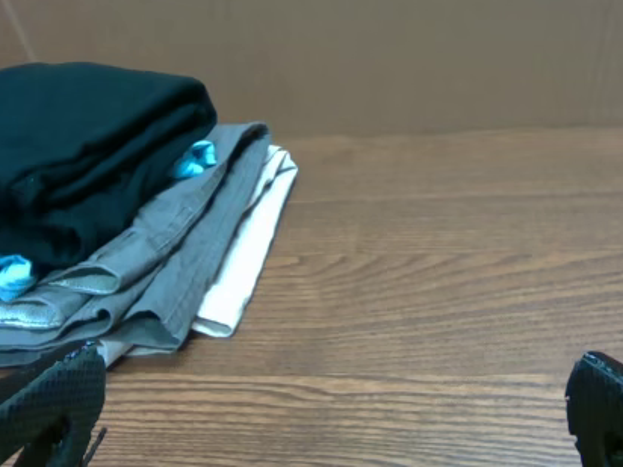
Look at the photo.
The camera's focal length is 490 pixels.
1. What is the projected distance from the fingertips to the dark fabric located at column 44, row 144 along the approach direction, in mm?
Approximately 229 millimetres.
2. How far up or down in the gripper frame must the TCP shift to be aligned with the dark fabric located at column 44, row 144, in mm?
You'd move 37 millimetres down.
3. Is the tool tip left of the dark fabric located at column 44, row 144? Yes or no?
No.
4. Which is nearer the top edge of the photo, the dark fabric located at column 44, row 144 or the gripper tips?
The dark fabric located at column 44, row 144 is nearer the top of the photo than the gripper tips.
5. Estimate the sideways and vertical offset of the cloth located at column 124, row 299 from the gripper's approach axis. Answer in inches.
Go 5.1 inches to the left and 4.4 inches down.
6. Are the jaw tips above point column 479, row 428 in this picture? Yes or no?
Yes.
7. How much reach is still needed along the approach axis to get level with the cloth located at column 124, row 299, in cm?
Roughly 16.5 centimetres.
